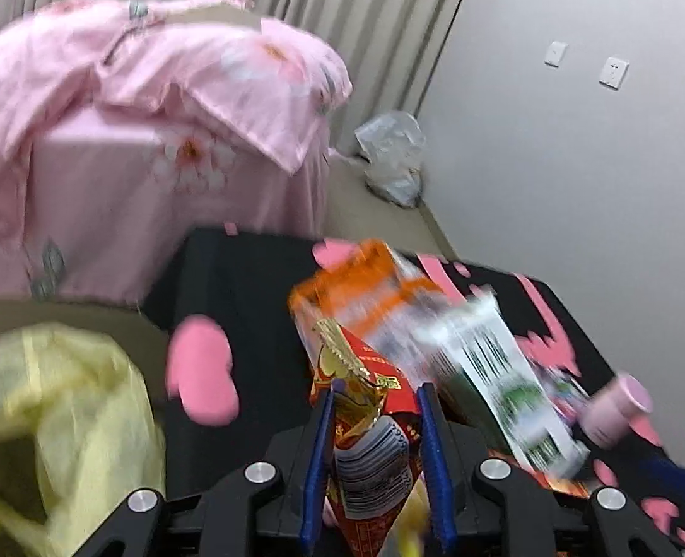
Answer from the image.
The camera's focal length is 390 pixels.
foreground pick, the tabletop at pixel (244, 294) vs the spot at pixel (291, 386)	The spot at pixel (291, 386)
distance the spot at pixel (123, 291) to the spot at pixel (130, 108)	26.0 cm
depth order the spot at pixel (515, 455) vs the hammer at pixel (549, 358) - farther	Hammer not found
